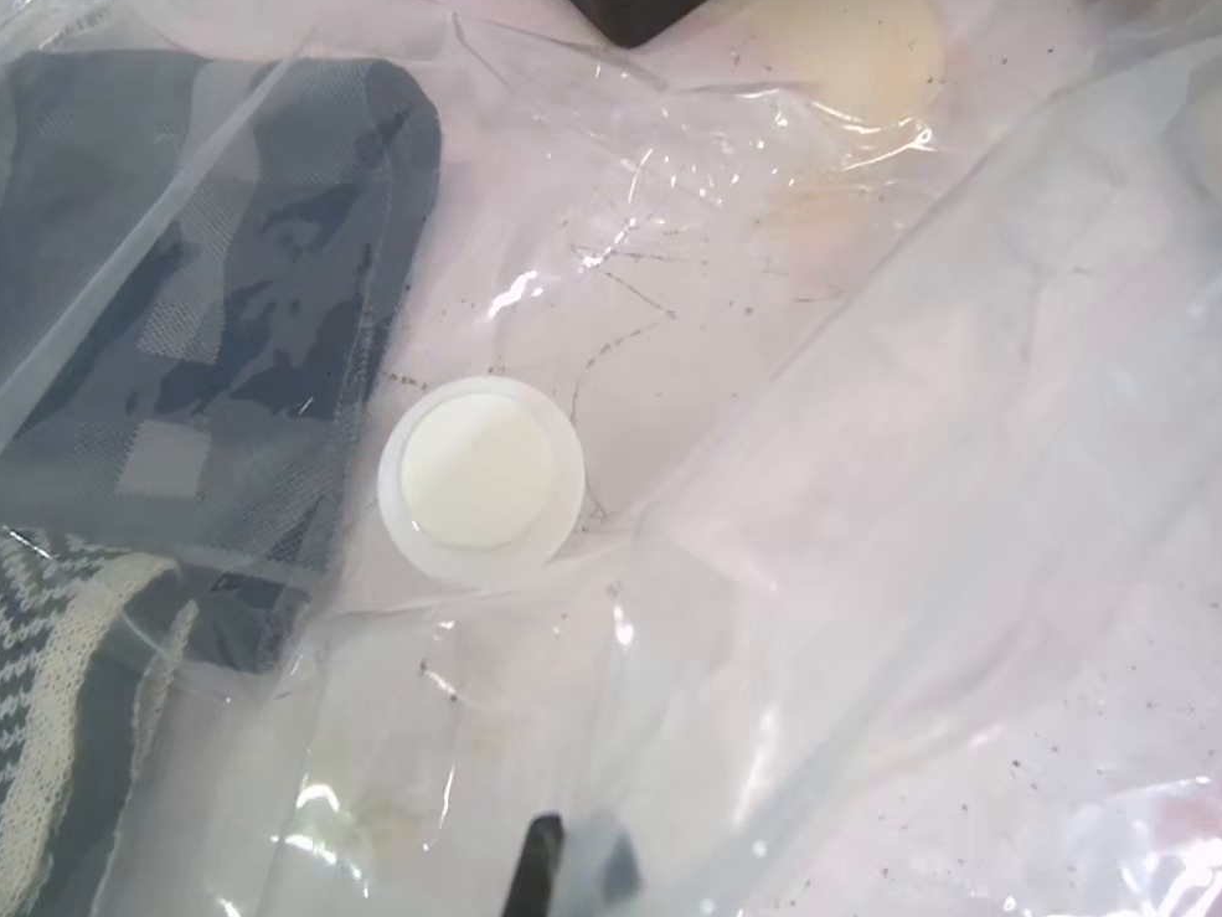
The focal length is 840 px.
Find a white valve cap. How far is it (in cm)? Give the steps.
Position in the image: (480, 482)
Opposite edges: (375, 484), (586, 484)
Span in pixels = 586 − 375 = 211 px
Physical span ≈ 7.0 cm
Depth = focal length × physical span / span in pixels = 840 × 7.0 / 211 = 27.9 cm
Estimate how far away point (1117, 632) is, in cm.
22.5
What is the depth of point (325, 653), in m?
0.27
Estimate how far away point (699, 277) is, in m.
0.30
